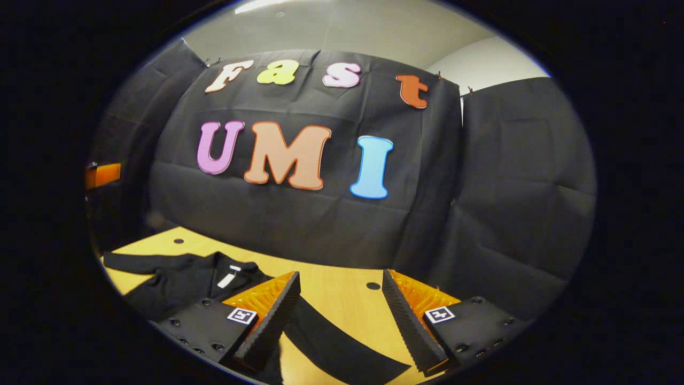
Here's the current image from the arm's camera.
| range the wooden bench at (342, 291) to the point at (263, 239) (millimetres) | 432 |
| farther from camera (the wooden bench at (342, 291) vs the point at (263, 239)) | point at (263, 239) |
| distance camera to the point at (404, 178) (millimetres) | 728 |
